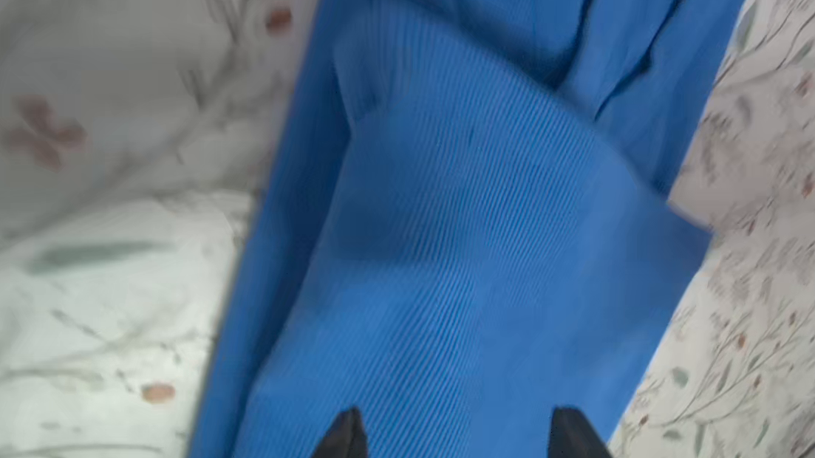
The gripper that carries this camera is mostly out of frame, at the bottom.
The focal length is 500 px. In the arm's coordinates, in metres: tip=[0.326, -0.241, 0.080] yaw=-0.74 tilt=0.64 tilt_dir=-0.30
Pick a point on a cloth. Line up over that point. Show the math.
Cloth: pixel (470, 264)
Spot straight below the gripper: (371, 336)
Error right in the picture ≈ 0.026 m
Error up in the picture ≈ 0.014 m
Picture right, in the arm's axes = (cos(yaw), sin(yaw)) = (cos(-0.74), sin(-0.74)) = (0.738, -0.674)
Picture up, in the arm's axes = (-sin(yaw), cos(yaw)) = (0.674, 0.738)
Move = error right · picture right + error up · picture up = 0.026 · (0.738, -0.674) + 0.014 · (0.674, 0.738) = (0.029, -0.007) m
Target = tip + move = (0.326, -0.241) + (0.029, -0.007) = (0.355, -0.248) m
Length of the move = √(0.029² + (-0.007)²) = 0.030 m
Lined up to begin with (within 0.02 m)? 0.030 ≥ 0.02, so no
